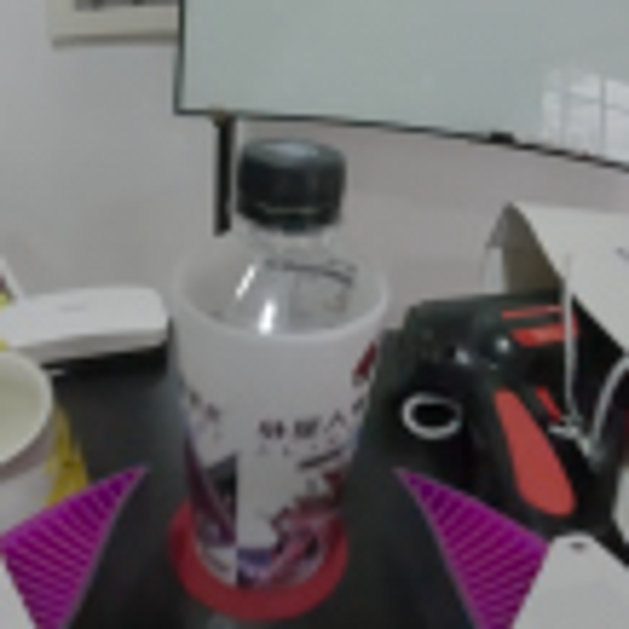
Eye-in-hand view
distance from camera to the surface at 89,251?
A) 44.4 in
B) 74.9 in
A
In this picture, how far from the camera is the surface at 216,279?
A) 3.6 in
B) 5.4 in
B
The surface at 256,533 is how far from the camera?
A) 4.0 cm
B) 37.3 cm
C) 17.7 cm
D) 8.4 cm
C
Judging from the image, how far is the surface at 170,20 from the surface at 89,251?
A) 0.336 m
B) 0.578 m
B
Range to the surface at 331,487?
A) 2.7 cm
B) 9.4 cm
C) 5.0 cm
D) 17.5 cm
D
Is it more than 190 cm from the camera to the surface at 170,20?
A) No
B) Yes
A
